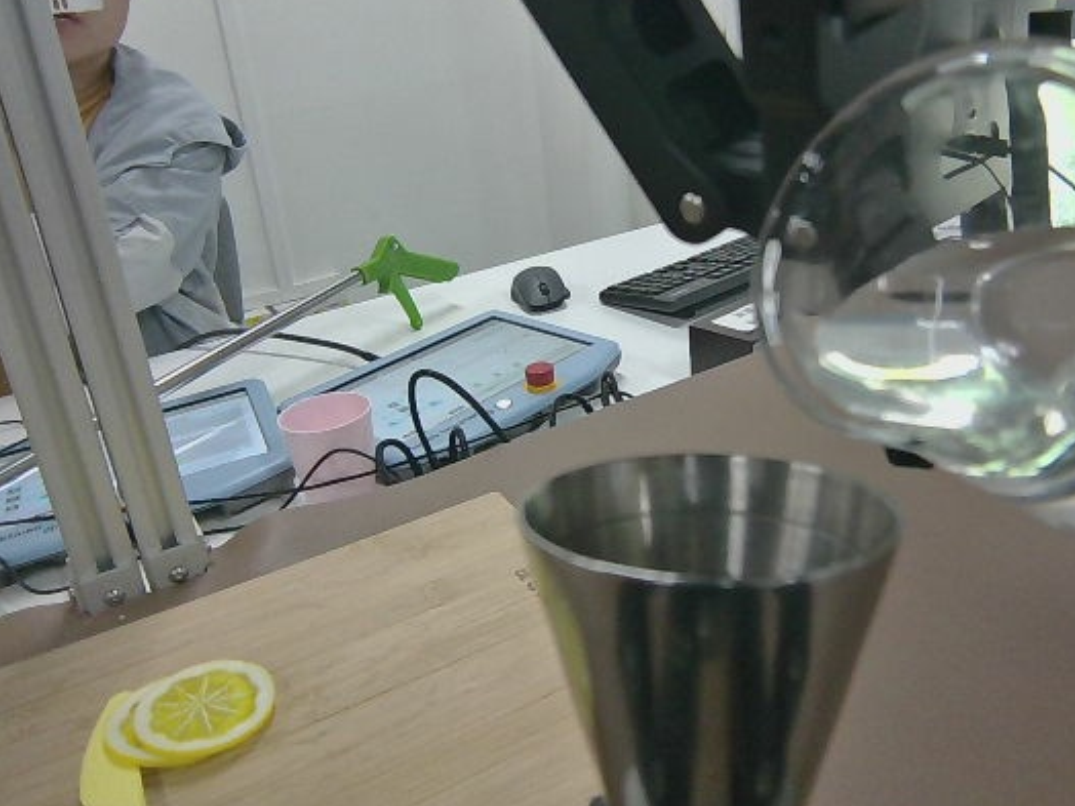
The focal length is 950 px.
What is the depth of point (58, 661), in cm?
46.2
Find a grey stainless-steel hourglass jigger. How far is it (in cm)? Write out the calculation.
Pixel: (710, 620)
Opposite edges: (554, 638), (864, 638)
Size in pixels = 864 - 554 = 310 px
Real size ≈ 3.9 cm
Depth = focal length × real size / size in pixels = 950 × 3.9 / 310 = 12.0 cm
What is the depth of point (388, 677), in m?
0.435
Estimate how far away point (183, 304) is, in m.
1.217
